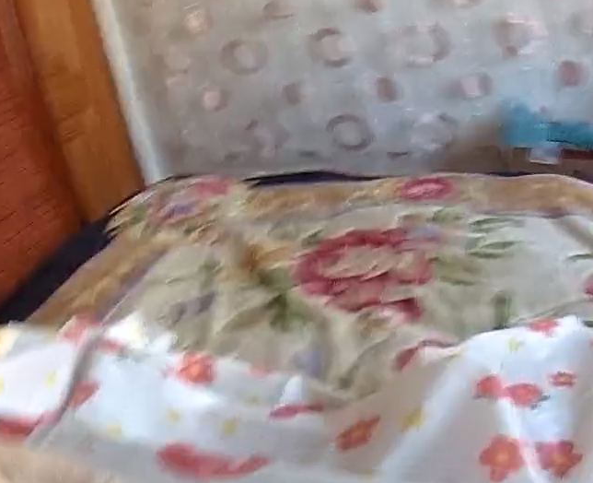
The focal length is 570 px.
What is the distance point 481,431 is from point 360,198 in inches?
33.34

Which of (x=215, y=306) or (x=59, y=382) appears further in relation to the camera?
(x=215, y=306)

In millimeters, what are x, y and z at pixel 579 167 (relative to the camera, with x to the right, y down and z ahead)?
(823, -259, 1550)

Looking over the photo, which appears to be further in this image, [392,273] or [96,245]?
[96,245]

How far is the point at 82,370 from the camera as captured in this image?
74.3cm

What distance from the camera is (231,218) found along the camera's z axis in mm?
1341

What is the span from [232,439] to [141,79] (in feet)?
6.131

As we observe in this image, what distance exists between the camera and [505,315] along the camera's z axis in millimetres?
839

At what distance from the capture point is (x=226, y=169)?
2.276m

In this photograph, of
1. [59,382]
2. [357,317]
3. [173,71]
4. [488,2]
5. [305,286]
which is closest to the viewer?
[59,382]

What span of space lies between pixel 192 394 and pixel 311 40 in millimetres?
1504

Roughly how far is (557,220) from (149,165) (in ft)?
5.839

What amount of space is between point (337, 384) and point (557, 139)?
1.246m

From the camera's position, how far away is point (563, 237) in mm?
1014

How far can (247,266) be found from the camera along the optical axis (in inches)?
45.45

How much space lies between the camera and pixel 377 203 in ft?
4.234

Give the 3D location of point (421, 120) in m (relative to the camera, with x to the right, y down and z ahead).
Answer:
(0.414, -0.429, 1.909)

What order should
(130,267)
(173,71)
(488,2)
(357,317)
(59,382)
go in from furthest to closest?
(173,71) > (488,2) > (130,267) > (357,317) > (59,382)

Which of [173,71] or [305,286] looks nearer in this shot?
[305,286]

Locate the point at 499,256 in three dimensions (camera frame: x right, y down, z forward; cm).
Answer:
(36.4, 1.7, 99.1)

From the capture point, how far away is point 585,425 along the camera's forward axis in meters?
0.560

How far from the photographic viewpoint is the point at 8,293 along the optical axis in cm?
114.3

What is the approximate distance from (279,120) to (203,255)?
101.2 cm
